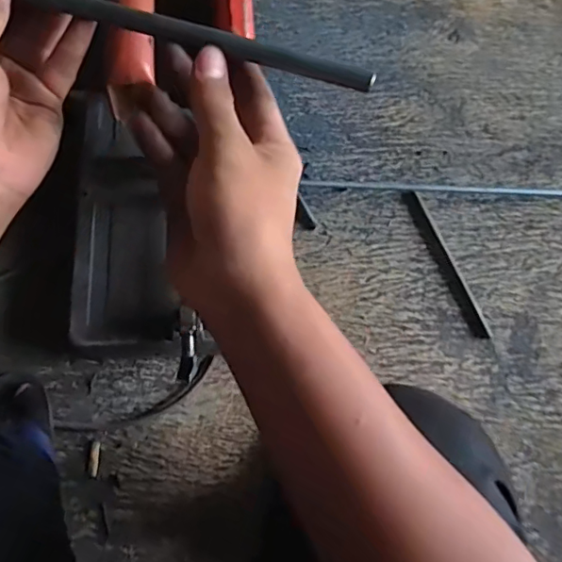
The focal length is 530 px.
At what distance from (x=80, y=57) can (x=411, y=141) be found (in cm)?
76.3

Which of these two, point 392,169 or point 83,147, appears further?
point 392,169

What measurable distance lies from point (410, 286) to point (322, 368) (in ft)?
2.114

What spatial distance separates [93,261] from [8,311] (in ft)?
0.519

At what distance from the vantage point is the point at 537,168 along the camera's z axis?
3.106ft

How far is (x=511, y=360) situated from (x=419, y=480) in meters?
0.661

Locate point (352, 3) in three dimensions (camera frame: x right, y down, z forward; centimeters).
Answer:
(14.2, -56.2, 101.9)

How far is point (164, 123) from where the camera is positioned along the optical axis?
0.909ft

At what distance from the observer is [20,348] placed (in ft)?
2.464

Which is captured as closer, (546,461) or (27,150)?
(27,150)

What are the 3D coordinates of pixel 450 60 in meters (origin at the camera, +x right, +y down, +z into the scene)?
(0.318, -0.424, 0.999)

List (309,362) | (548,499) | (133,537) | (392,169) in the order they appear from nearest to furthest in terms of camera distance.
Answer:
(309,362) < (133,537) < (548,499) < (392,169)

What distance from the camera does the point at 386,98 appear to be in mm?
959

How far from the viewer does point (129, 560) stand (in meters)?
0.712

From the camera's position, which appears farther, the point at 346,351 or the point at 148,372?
the point at 148,372

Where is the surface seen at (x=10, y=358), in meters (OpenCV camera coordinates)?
(-0.384, 0.105, 0.746)

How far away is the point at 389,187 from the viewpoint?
905 mm

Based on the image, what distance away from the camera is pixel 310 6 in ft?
3.295

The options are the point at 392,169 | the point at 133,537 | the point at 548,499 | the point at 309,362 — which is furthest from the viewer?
the point at 392,169

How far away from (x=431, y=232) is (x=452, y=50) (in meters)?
0.390

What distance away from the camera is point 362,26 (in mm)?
1001

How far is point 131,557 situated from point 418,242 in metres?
0.599

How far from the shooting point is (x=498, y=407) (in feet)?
2.736
